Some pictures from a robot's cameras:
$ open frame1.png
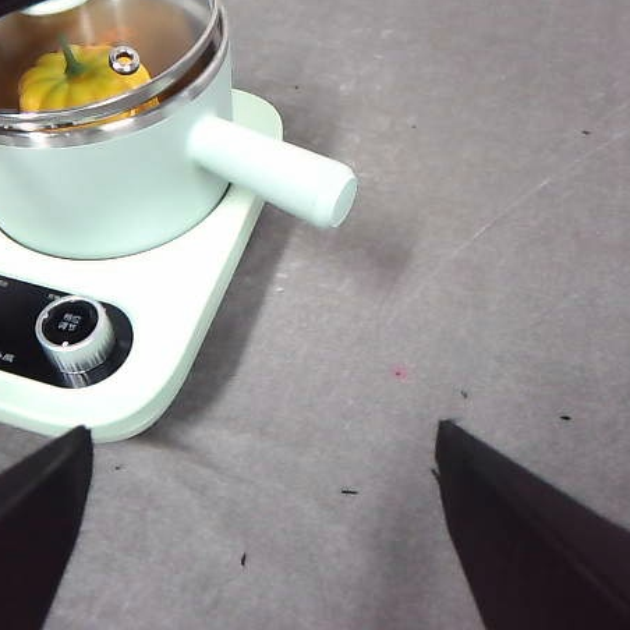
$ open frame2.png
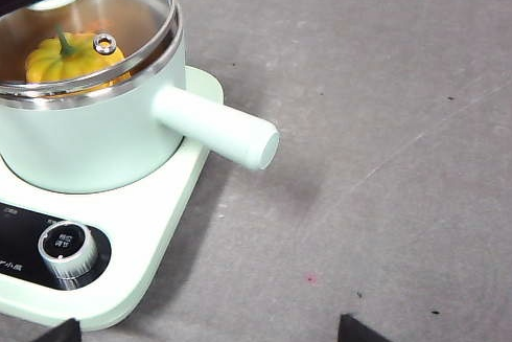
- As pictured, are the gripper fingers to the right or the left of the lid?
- right
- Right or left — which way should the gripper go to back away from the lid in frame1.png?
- right
